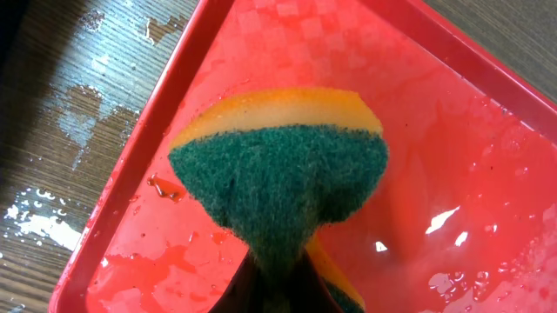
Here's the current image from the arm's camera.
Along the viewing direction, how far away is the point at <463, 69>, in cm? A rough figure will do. 20 centimeters.
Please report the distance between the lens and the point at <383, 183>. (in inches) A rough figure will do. 8 inches.
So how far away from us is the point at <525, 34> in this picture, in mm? 207 millimeters.
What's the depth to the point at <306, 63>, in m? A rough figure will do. 0.18 meters.
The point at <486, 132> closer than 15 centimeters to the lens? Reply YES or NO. NO.
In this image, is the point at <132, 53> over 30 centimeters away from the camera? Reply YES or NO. NO.
